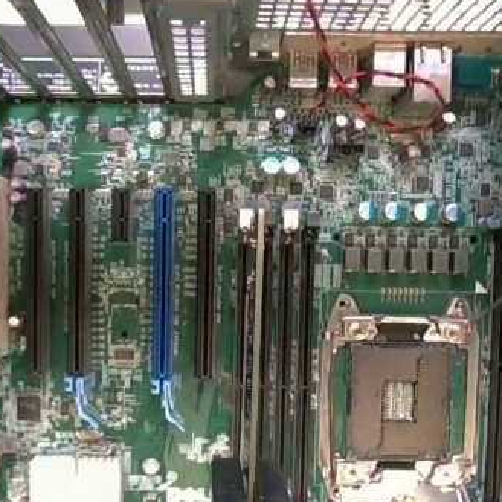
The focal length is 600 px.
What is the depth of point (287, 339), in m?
0.29
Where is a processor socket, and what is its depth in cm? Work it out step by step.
Location: (405, 399)
Endpoints: (396, 495), (398, 317)
Apparent size = √((398 - 396)² + (495 - 317)²) = 178 px
Actual size ≈ 8.7 cm
Distance from the camera = focal length × actual size / apparent size = 600 × 8.7 / 178 = 29.3 cm
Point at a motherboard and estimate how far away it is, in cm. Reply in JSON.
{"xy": [122, 313], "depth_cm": 29.2}
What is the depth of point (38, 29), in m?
0.21
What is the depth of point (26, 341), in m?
0.28
